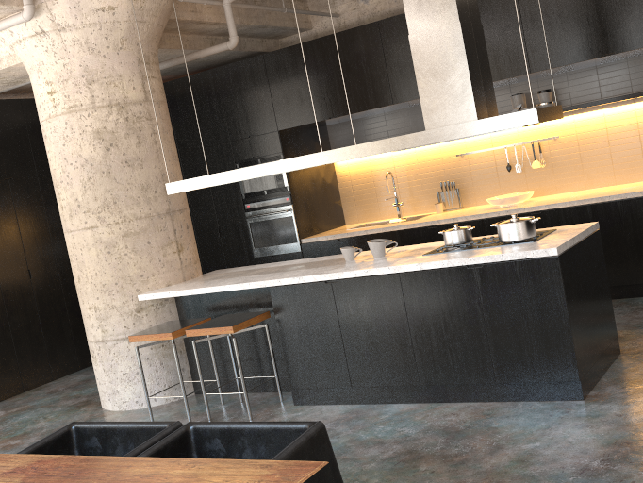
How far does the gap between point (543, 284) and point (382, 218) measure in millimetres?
4902

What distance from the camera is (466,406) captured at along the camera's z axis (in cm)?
538

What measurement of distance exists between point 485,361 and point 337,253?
390 centimetres

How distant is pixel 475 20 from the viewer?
18.2ft

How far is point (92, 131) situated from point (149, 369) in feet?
6.58

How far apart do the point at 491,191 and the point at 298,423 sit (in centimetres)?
626

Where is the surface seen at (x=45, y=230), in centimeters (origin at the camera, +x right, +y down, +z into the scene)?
(-298, -12, 920)

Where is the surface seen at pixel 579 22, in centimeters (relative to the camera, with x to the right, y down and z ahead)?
(228, -194, 726)

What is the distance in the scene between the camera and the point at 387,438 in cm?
508

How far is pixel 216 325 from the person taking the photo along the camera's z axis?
6134 mm

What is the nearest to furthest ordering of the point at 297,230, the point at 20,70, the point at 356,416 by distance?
the point at 356,416 < the point at 20,70 < the point at 297,230

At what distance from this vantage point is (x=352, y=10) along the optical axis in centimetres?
958

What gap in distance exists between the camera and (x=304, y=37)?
9.99 m

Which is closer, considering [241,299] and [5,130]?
[241,299]

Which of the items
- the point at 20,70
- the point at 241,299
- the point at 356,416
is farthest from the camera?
the point at 20,70

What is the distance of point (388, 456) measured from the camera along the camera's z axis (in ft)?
15.7

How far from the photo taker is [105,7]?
6.68m

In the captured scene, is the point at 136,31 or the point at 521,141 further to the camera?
the point at 521,141

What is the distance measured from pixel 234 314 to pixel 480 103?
98.5 inches

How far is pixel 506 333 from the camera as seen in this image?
519cm

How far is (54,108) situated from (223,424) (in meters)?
4.34

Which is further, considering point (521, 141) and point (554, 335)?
point (521, 141)

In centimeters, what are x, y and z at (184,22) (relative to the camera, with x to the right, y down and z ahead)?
(-133, -213, 816)
